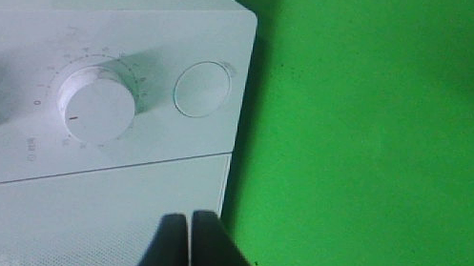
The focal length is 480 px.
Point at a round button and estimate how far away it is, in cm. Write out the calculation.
Pixel: (203, 90)
Opposite edges: (180, 111), (223, 67)
Size in the image = √((223 − 180)² + (111 − 67)²) = 62 px
True size ≈ 3.5 cm
Distance from the camera = focal length × true size ÷ size in the image = 480 × 3.5 ÷ 62 = 27.1 cm
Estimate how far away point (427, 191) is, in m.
0.18
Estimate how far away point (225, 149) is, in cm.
29.7
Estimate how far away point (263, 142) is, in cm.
29.2
